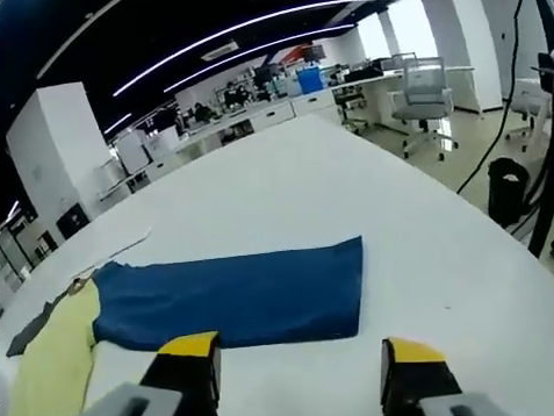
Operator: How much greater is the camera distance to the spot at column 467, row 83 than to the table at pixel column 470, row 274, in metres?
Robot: roughly 2.108 metres
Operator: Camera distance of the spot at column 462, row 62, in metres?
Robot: roughly 2.219 metres
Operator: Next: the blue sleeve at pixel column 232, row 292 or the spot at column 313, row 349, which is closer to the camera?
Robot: the spot at column 313, row 349
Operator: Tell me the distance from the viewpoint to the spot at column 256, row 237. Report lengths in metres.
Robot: roughly 0.291 metres
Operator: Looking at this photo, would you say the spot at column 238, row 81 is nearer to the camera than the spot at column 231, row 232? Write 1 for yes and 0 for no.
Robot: 0
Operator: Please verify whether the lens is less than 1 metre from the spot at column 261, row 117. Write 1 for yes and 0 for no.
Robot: 0
